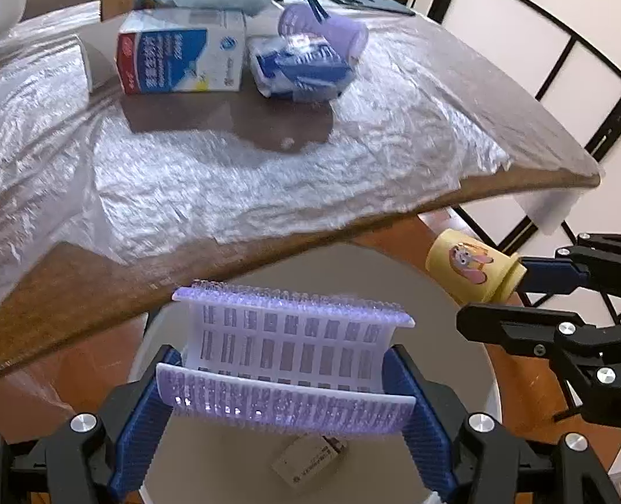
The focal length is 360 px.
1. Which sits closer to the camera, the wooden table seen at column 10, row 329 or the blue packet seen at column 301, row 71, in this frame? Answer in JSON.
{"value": "wooden table"}
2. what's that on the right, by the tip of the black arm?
it's a small yellow cup-like object with a pink cartoon character on it.
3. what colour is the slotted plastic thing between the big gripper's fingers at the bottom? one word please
purple
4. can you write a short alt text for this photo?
a robot gripper with a slotted plastic item in front of a wooden table covered in clear plastic, with a round bin below.
